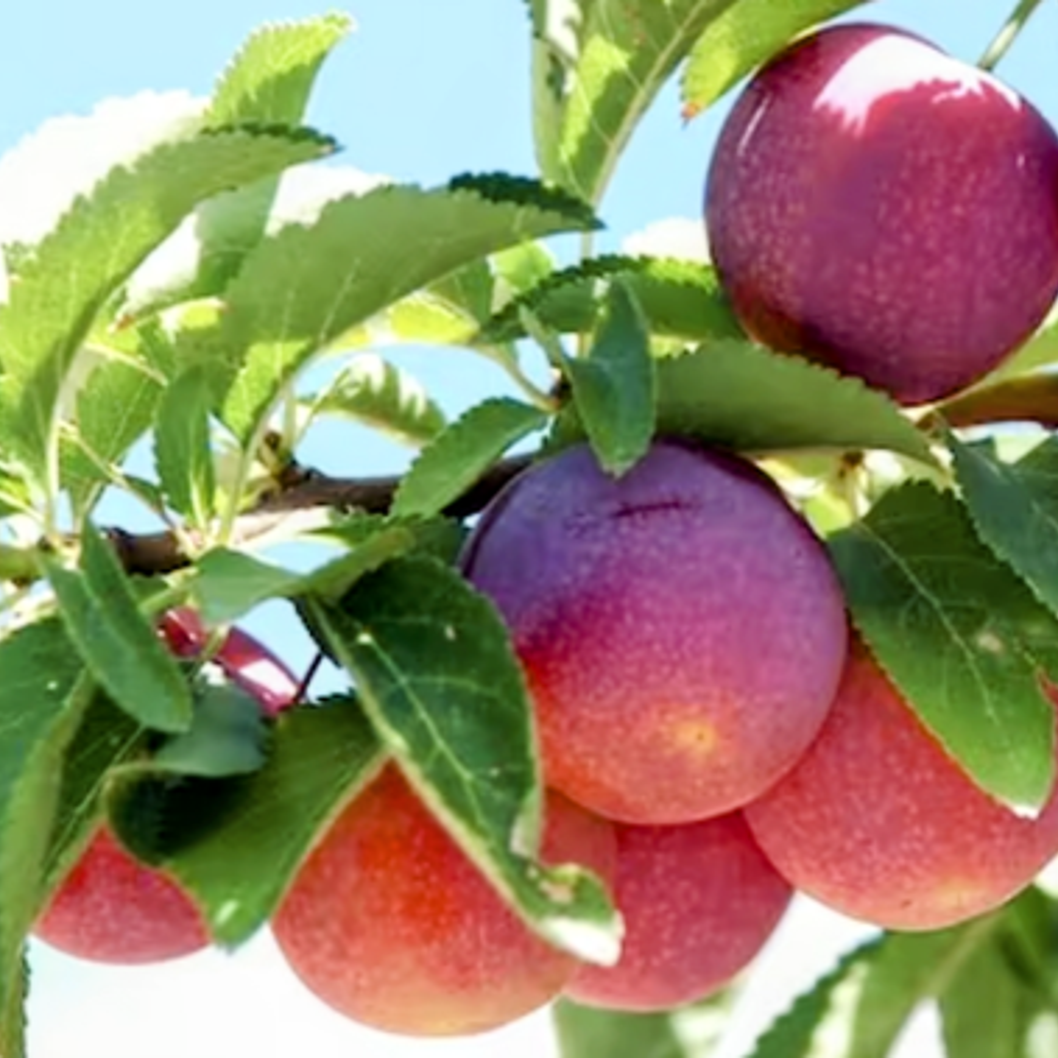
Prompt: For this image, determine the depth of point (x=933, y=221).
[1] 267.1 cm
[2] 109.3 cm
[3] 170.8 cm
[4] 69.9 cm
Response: 4

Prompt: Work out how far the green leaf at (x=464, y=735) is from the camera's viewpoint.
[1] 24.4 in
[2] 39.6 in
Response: 1

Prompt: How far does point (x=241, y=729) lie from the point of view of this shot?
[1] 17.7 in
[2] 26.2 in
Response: 2

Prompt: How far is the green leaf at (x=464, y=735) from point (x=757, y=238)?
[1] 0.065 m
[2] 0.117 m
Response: 2

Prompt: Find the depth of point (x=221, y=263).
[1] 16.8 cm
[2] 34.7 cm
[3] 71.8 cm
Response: 3

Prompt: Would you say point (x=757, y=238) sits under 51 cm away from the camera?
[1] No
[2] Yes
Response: 1

